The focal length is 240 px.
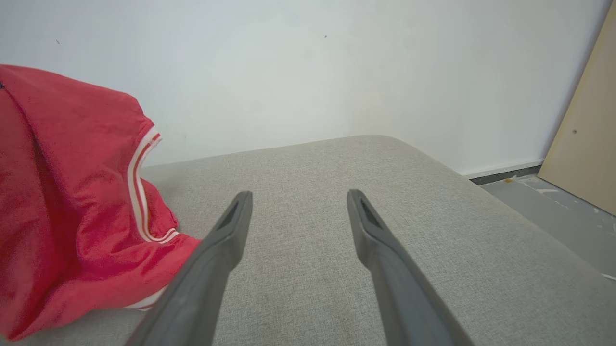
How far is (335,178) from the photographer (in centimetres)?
35.4

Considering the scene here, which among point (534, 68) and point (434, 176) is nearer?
point (434, 176)

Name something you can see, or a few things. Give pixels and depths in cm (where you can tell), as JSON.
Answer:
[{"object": "grey cushion", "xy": [442, 240], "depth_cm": 24.4}, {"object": "garment", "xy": [72, 192]}]

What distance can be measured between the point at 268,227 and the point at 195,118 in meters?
0.445

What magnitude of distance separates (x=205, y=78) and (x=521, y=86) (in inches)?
36.29

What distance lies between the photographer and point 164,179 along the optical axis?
0.373 m

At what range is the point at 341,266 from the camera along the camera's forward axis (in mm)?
221

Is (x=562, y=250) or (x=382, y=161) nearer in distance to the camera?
(x=562, y=250)

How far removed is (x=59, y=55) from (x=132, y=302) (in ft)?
1.974

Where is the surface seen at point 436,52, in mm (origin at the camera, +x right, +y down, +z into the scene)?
(336, -369, 611)

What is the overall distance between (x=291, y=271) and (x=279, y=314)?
0.131 ft

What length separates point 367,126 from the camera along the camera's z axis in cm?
67.2

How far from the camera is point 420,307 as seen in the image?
0.199 ft

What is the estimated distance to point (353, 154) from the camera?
433 millimetres

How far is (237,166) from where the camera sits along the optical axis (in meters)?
0.402

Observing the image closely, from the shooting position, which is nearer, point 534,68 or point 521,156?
point 534,68

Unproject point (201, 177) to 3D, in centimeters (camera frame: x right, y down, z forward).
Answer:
(-17.0, -2.2, 37.0)

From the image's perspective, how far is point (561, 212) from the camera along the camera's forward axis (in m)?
0.678
